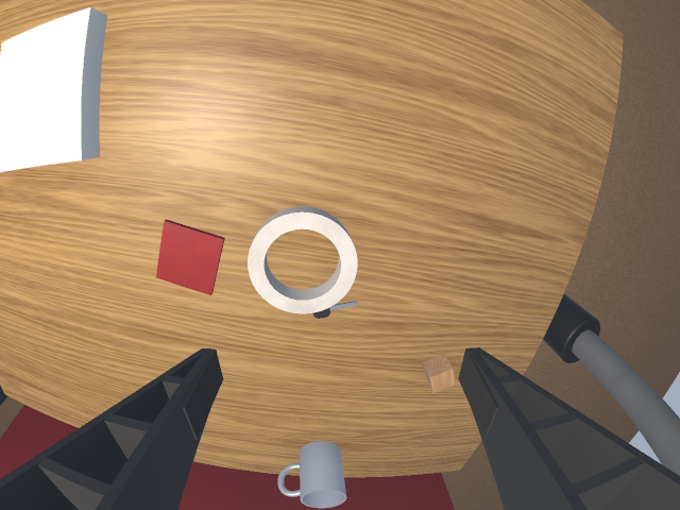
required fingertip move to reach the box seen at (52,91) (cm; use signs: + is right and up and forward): -29.3, 15.2, 17.4
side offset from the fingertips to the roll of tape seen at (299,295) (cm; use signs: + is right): -4.3
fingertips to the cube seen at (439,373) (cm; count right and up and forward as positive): 12.5, -20.3, 23.0
